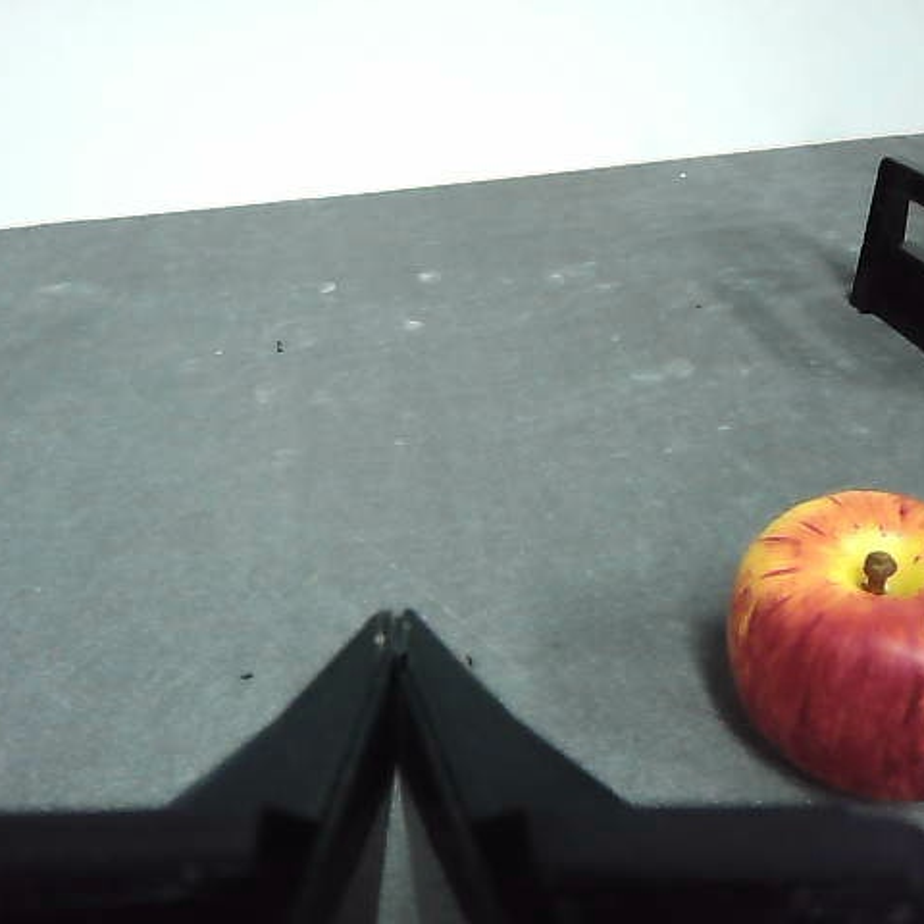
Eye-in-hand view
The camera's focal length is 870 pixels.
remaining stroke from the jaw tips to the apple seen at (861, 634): 6 cm
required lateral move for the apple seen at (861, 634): right
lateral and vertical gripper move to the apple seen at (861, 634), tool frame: right 11 cm, down 4 cm
